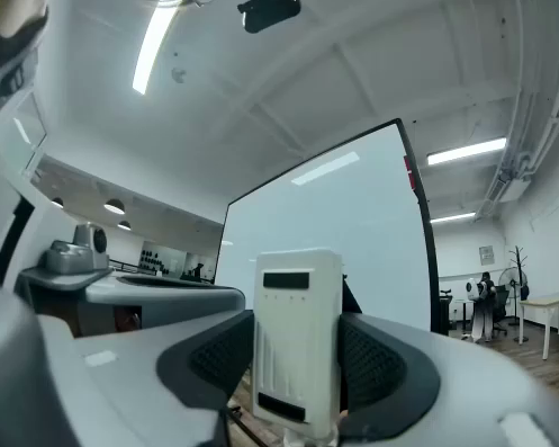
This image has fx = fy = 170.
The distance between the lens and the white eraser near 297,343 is 7.9 cm.
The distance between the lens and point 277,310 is 9.0 cm.
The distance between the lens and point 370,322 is 6.8 cm.
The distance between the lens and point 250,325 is 9.3 cm.
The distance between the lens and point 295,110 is 273.3 cm.
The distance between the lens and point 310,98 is 246.7 cm.
